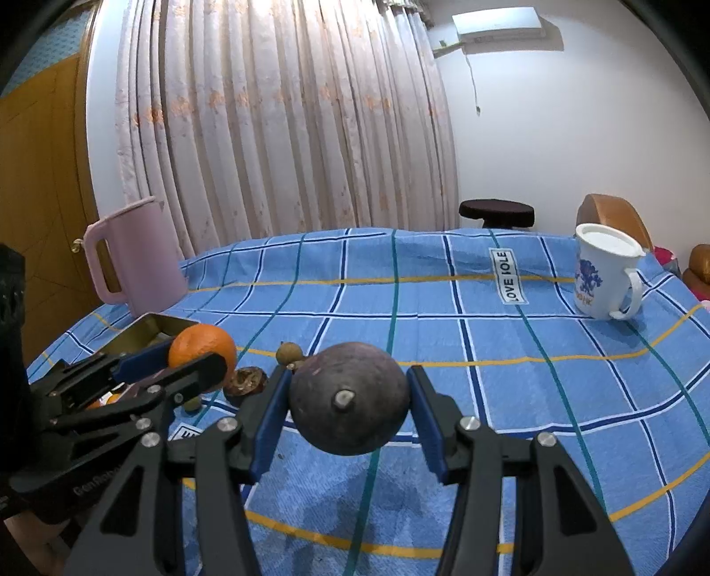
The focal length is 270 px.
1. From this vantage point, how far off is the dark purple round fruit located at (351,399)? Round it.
9 centimetres
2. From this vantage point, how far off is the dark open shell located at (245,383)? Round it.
21 centimetres
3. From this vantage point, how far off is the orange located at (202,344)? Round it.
14 centimetres
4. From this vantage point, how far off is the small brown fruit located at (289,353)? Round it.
25 centimetres
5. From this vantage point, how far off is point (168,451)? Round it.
6 centimetres
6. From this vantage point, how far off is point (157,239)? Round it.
41 centimetres
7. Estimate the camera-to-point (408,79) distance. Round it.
153 centimetres
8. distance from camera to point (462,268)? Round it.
34 centimetres
